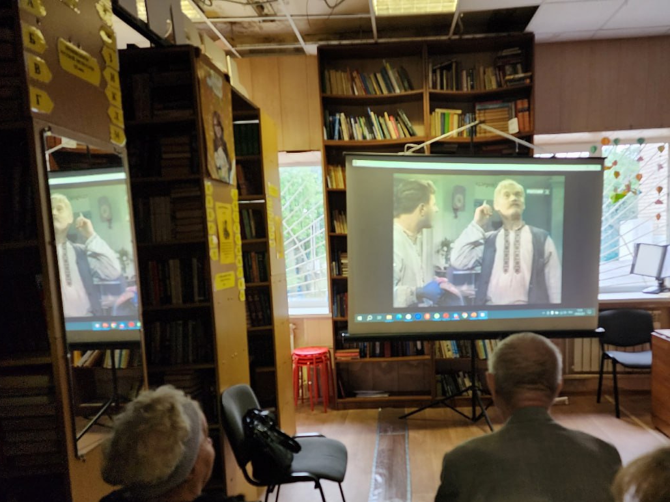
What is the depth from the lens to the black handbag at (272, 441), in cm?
195.4
